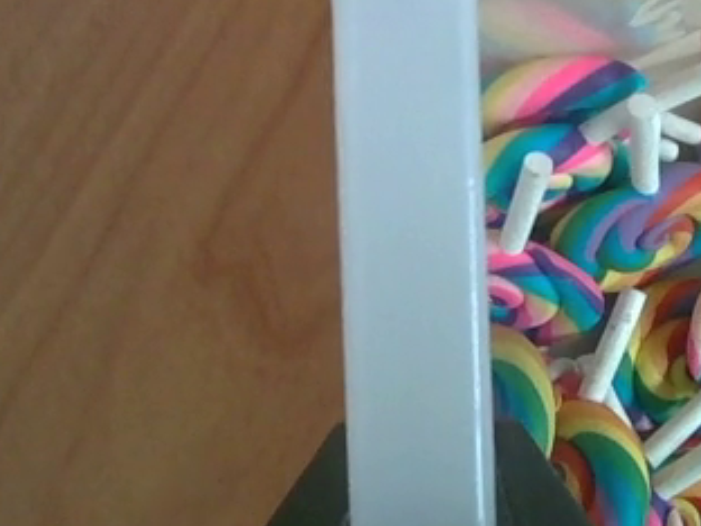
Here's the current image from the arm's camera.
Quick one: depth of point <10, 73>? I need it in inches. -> It's about 5.3 in away.
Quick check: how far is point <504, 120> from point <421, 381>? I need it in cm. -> Straight line: 5.3 cm.
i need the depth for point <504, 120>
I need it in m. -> The camera is 0.112 m from point <504, 120>.
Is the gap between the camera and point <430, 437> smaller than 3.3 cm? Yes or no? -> no
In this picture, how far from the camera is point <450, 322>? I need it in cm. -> About 6.9 cm from the camera.
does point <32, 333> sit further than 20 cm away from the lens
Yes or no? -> no
